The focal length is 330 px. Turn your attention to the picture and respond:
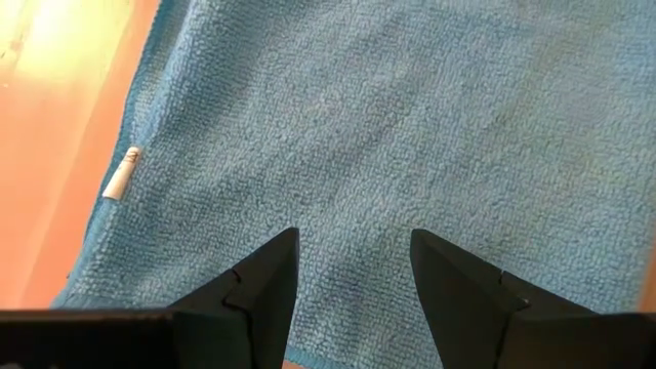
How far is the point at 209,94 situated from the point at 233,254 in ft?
0.221

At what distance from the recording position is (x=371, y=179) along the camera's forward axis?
131mm

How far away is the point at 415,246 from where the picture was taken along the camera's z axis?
102 mm

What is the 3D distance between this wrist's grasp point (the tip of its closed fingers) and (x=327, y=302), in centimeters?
3.3

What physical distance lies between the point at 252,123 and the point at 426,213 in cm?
7.9

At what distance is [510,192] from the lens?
0.125m

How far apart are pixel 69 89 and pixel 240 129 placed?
3.23 inches

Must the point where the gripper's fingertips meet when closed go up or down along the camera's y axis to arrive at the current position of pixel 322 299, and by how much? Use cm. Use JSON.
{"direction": "down", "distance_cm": 2.4}

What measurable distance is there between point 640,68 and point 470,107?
0.064 metres

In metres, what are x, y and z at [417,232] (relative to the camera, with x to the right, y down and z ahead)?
(0.027, 0.014, 0.103)

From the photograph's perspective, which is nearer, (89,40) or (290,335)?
(290,335)

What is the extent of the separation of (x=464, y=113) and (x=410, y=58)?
1.22 inches

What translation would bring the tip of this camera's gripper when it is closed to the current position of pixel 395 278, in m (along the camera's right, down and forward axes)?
(0.015, 0.015, 0.017)

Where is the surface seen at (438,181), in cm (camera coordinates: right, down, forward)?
(4.2, -0.2, 12.8)

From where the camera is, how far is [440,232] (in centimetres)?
12.6

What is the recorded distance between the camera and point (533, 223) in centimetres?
12.3

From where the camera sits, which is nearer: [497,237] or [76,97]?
[497,237]

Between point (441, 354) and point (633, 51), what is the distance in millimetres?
136

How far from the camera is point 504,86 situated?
0.129 metres

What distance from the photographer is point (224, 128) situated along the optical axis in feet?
0.454

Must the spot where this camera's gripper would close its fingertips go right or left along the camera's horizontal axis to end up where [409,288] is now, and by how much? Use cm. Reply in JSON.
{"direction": "right", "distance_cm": 2.0}

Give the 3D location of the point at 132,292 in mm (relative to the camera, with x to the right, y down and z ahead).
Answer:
(-78, 41, 130)

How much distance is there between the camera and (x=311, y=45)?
138mm

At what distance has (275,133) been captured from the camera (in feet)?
0.446

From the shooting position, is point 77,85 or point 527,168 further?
point 77,85
